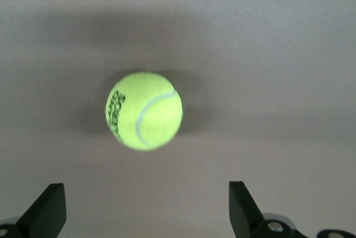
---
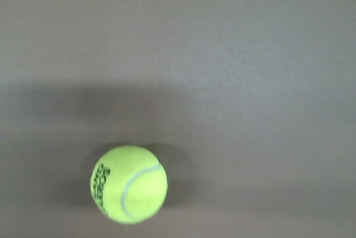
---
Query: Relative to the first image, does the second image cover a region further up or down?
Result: up
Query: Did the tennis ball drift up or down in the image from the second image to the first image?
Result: up
